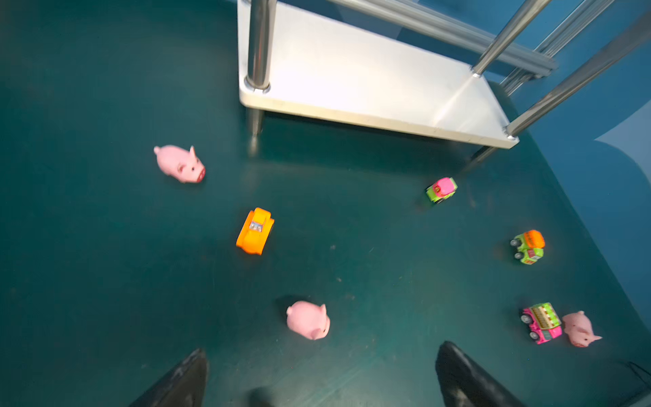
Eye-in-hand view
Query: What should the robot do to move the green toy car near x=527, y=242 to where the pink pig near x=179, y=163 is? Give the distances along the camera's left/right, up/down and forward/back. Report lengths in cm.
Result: 50.3 left; 8.8 up; 14.4 back
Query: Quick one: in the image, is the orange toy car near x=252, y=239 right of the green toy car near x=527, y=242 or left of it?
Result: left
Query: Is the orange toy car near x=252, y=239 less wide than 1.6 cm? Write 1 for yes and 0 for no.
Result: 0
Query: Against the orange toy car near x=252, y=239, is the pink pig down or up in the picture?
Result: up
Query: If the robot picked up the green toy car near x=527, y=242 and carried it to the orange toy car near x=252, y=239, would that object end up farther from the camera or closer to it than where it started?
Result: closer
